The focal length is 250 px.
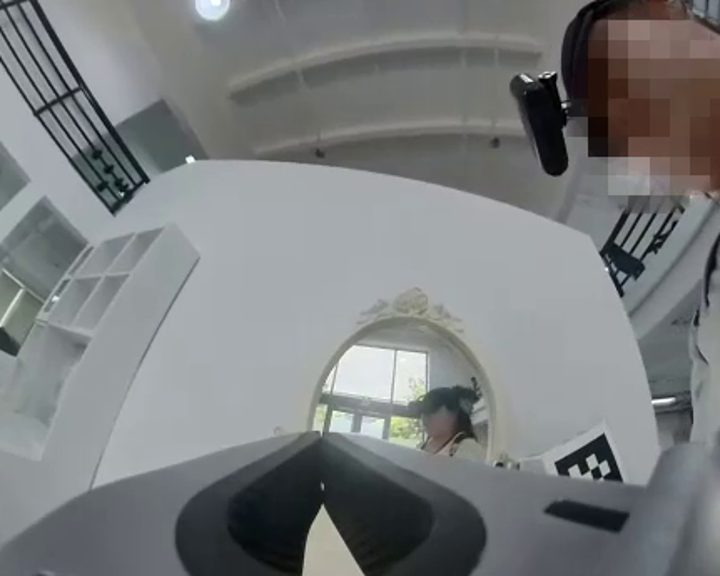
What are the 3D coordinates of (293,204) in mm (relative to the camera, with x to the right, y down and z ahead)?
(-362, -472, 1343)

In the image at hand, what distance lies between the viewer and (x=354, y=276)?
943mm

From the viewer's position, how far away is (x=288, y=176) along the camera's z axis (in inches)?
63.34

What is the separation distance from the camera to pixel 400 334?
0.737 meters

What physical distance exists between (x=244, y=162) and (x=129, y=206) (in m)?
1.593

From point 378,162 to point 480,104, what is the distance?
2023 millimetres

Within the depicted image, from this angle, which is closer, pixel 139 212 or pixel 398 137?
pixel 139 212

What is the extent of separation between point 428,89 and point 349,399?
15.142 feet

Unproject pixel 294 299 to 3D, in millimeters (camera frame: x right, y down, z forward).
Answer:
(-238, 42, 899)

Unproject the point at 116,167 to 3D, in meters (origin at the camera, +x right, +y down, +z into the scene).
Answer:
(-3.047, -1.664, 2.199)

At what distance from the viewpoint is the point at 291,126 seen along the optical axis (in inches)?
161.44

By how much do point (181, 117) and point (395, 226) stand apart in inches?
156.68

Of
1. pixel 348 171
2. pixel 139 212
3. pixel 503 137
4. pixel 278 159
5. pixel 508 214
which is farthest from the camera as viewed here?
pixel 278 159

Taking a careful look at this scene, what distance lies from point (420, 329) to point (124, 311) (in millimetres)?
1089

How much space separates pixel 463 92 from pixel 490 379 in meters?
4.558

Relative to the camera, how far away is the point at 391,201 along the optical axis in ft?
4.069

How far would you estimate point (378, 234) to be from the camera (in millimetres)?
1084

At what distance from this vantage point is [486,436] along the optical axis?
54.8cm

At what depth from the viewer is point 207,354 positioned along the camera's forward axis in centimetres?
78.4

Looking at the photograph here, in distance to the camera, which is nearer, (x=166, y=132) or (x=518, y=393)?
(x=518, y=393)

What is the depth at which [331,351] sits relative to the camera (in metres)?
0.694

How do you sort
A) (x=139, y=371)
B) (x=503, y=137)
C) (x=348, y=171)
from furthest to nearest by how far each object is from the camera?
(x=503, y=137) > (x=348, y=171) > (x=139, y=371)
